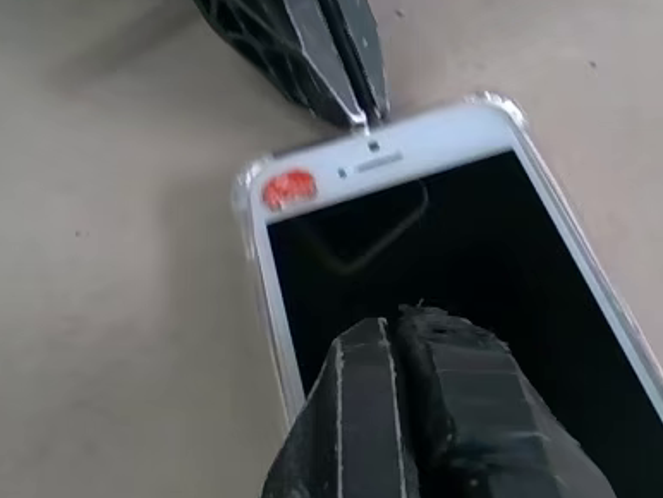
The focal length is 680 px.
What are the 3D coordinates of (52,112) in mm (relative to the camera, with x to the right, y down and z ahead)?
(-69, -34, 169)

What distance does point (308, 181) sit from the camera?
0.140m

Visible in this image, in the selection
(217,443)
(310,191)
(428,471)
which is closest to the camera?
(428,471)

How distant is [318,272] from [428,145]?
35mm

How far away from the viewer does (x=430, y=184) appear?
5.33 inches

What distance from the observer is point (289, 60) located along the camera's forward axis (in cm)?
14.3

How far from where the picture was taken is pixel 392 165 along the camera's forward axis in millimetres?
139

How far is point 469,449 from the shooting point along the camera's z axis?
6.1cm

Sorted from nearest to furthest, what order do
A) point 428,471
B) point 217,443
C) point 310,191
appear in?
point 428,471
point 217,443
point 310,191

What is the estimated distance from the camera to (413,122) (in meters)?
0.143

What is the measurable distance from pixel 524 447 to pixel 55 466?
93mm

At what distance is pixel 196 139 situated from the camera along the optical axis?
155 mm

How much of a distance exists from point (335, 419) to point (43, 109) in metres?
0.137

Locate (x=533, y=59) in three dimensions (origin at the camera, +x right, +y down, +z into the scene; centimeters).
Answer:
(4.7, -4.4, 15.9)

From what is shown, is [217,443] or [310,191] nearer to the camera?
[217,443]

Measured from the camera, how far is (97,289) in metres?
0.141

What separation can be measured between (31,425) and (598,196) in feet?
0.392

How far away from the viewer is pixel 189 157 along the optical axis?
15.4cm

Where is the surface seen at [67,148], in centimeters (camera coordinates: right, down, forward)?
(-6.3, -2.4, 16.2)

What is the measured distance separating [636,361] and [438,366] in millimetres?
57

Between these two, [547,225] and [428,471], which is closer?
[428,471]

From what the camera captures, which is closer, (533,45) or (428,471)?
(428,471)

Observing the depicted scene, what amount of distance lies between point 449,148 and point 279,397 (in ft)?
0.198
